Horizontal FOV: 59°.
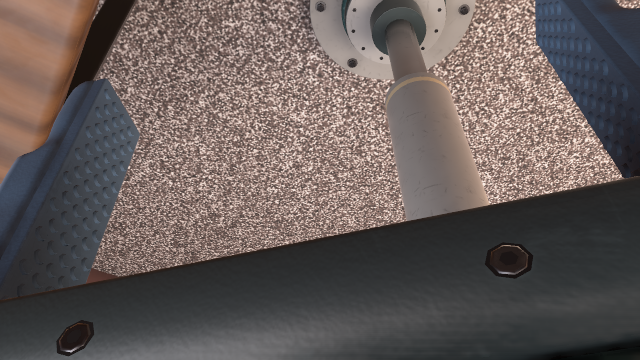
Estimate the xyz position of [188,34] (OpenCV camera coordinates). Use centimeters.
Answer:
(-32.0, -35.4, 138.4)

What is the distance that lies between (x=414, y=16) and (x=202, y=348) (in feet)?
3.933

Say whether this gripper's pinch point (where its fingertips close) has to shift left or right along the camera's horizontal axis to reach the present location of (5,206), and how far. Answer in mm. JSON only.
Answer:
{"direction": "left", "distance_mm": 64}

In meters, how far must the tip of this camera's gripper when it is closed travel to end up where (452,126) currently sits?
0.748

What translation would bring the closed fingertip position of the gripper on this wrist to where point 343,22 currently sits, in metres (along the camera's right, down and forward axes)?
(0.054, -0.328, 1.148)

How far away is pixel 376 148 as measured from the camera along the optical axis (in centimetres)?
162.9

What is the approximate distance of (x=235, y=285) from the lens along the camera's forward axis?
0.067 meters

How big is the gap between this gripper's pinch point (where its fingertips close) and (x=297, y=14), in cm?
126.1

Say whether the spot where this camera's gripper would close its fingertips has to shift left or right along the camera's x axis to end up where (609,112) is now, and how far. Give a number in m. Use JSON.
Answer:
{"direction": "right", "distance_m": 0.054}

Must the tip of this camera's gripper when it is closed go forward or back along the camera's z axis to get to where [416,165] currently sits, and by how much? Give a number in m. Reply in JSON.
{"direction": "forward", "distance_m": 0.664}

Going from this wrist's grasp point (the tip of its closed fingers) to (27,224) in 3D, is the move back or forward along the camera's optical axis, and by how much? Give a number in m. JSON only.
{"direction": "back", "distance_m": 0.039}

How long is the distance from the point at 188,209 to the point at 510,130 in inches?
38.96

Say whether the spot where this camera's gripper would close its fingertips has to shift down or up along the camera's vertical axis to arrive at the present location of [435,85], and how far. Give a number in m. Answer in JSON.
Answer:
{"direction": "up", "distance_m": 0.126}

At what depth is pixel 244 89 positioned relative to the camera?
1.490 m

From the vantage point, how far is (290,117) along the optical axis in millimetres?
1552

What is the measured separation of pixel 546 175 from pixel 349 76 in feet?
2.293

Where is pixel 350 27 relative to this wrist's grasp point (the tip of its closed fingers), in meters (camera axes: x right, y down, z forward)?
(0.068, -0.307, 1.112)

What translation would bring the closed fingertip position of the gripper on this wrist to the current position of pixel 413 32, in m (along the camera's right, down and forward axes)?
(0.192, -0.270, 1.013)

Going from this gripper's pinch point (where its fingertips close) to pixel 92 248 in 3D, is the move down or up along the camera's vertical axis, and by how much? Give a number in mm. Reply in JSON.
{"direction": "down", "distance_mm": 47}

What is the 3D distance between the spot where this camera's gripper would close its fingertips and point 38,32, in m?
0.396
